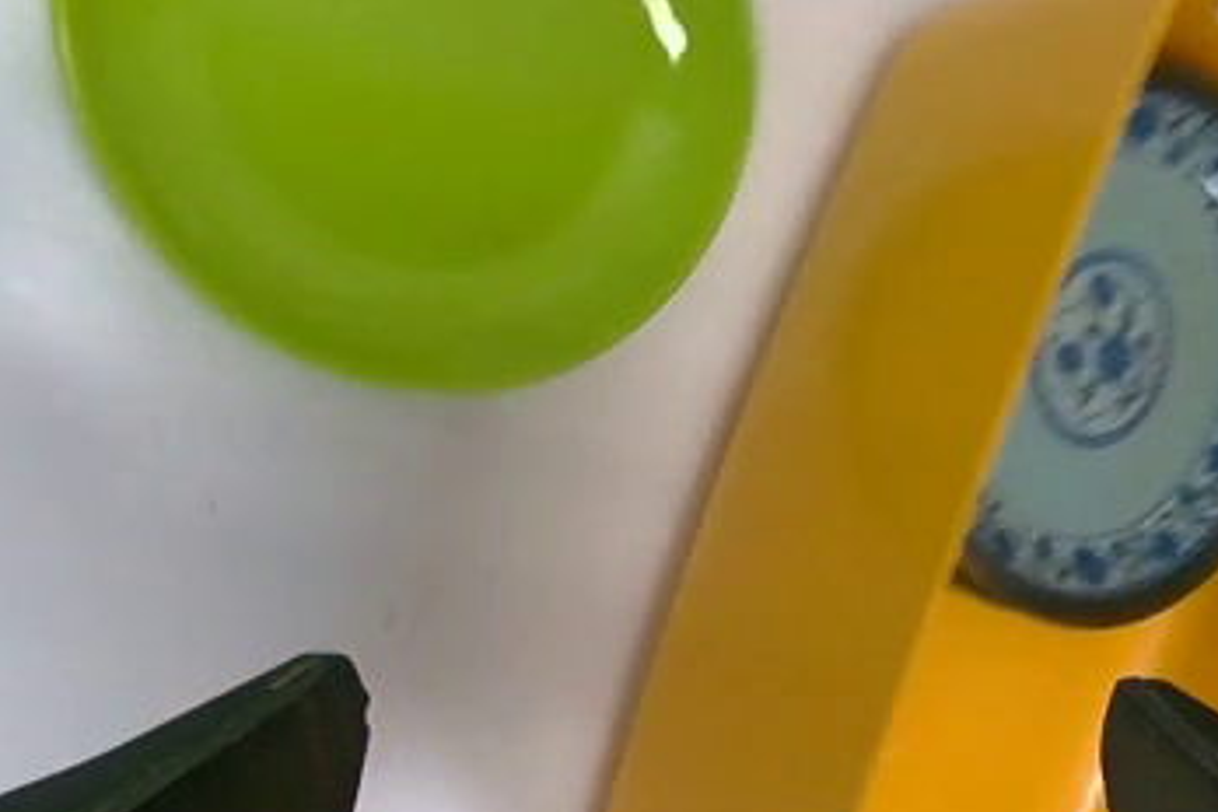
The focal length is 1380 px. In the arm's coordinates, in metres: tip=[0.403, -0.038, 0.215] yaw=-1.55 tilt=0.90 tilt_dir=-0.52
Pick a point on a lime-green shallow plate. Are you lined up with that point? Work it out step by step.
Lime-green shallow plate: at (404, 1)
Spot straight below the gripper: (295, 512)
Offset right in the picture ≈ 0.024 m
Offset up in the picture ≈ 0.110 m
Picture right, in the arm's axes = (cos(yaw), sin(yaw)) = (cos(-1.55), sin(-1.55)) = (0.021, -1.000)
Picture up, in the arm's axes = (-sin(yaw), cos(yaw)) = (1.000, 0.021)
Move = offset right × picture right + offset up × picture up = 0.024 × (0.021, -1.000) + 0.110 × (1.000, 0.021) = (0.111, -0.022) m
Target = tip + move = (0.403, -0.038) + (0.111, -0.022) = (0.514, -0.060) m
Length of the move = √(0.111² + (-0.022)²) = 0.113 m
Lined up (within 0.02 m)? 0.113 ≥ 0.02, so no
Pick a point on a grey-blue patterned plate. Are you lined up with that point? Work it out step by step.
Grey-blue patterned plate: at (1149, 432)
Spot straight below the gripper: (295, 512)
Offset right in the picture ≈ 0.222 m
Offset up in the picture ≈ 0.013 m
Picture right, in the arm's axes = (cos(yaw), sin(yaw)) = (cos(-1.55), sin(-1.55)) = (0.021, -1.000)
Picture up, in the arm's axes = (-sin(yaw), cos(yaw)) = (1.000, 0.021)
Move = offset right × picture right + offset up × picture up = 0.222 × (0.021, -1.000) + 0.013 × (1.000, 0.021) = (0.018, -0.222) m
Target = tip + move = (0.403, -0.038) + (0.018, -0.222) = (0.421, -0.260) m
Length of the move = √(0.018² + (-0.222)²) = 0.223 m
Lined up (within 0.02 m)? 0.223 ≥ 0.02, so no
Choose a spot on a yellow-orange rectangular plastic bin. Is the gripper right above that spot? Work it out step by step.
Yellow-orange rectangular plastic bin: at (932, 775)
Spot straight below the gripper: (295, 512)
Offset right in the picture ≈ 0.185 m
Offset up in the picture ≈ -0.093 m
Picture right, in the arm's axes = (cos(yaw), sin(yaw)) = (cos(-1.55), sin(-1.55)) = (0.021, -1.000)
Picture up, in the arm's axes = (-sin(yaw), cos(yaw)) = (1.000, 0.021)
Move = offset right × picture right + offset up × picture up = 0.185 × (0.021, -1.000) + (-0.093) × (1.000, 0.021) = (-0.089, -0.187) m
Target = tip + move = (0.403, -0.038) + (-0.089, -0.187) = (0.314, -0.225) m
Length of the move = √((-0.089)² + (-0.187)²) = 0.207 m
Lined up (within 0.02 m)? 0.207 ≥ 0.02, so no
